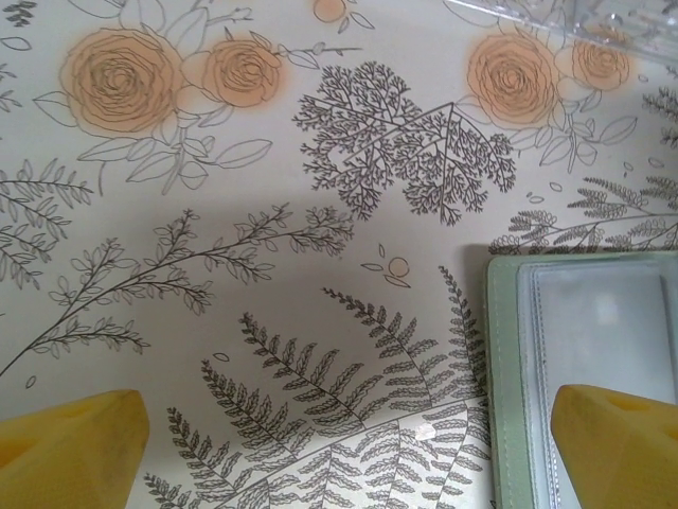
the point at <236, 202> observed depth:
6 inches.
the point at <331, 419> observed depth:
5 inches.
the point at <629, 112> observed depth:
7 inches.
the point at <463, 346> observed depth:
6 inches.
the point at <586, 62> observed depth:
7 inches.
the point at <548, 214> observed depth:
6 inches.
